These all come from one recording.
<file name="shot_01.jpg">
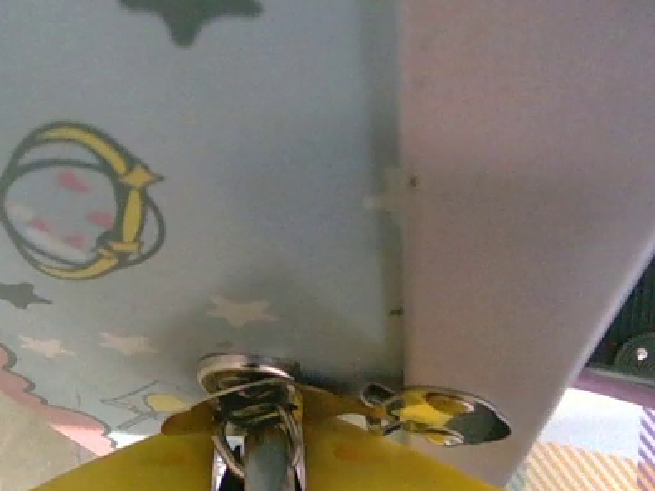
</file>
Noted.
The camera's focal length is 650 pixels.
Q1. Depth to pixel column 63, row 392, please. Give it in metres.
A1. About 0.100 metres.

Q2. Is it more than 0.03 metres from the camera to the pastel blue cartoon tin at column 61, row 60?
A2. Yes.

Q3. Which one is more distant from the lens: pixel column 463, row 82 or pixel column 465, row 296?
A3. Pixel column 465, row 296.

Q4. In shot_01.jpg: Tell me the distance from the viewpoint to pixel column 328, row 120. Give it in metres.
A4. About 0.048 metres.

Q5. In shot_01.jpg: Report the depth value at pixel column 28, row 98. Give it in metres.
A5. About 0.047 metres.

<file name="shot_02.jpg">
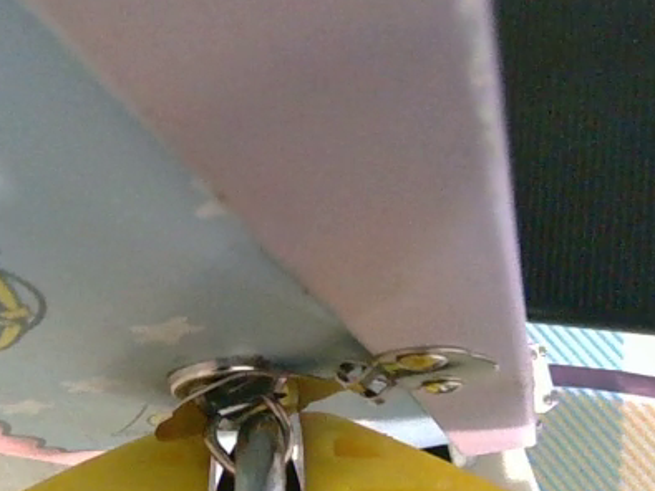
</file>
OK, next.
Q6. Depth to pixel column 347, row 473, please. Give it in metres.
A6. About 0.076 metres.

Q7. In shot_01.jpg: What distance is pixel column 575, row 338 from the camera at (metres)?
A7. About 0.070 metres.

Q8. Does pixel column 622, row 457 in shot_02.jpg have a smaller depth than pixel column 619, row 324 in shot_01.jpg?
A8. No.

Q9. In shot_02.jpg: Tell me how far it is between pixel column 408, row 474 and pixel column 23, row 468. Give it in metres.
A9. About 0.115 metres.

